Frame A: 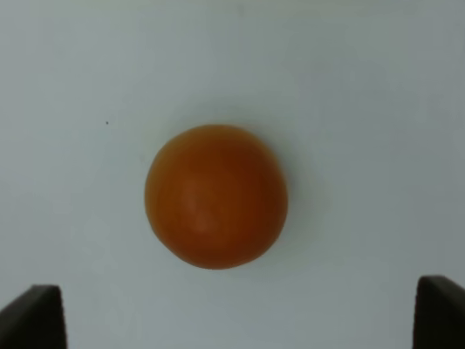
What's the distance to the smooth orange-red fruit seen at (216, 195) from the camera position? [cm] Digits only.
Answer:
22.4
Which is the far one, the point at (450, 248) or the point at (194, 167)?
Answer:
point at (450, 248)
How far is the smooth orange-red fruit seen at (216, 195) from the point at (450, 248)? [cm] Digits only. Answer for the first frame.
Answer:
13.6
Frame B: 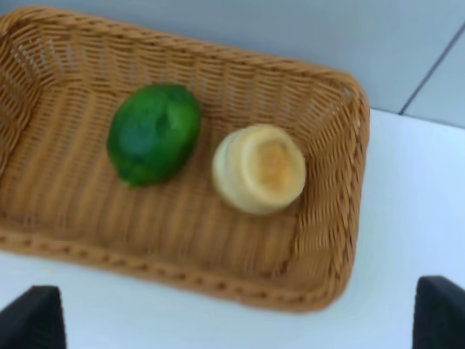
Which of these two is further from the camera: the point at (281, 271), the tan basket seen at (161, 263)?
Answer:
point at (281, 271)
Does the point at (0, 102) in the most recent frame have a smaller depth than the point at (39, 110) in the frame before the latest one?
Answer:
No.
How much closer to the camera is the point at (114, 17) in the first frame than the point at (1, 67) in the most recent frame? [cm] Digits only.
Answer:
14.6
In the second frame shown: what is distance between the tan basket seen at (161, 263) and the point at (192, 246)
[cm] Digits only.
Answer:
6.7
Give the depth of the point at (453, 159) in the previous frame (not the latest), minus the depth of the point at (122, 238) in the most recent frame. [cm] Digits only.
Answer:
-13.0
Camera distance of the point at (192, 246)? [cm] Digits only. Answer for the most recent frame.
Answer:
40.3
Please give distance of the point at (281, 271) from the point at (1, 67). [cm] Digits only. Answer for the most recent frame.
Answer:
26.6
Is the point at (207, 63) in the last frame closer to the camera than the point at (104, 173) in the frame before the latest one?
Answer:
No.
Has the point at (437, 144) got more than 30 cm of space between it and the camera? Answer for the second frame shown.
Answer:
Yes.
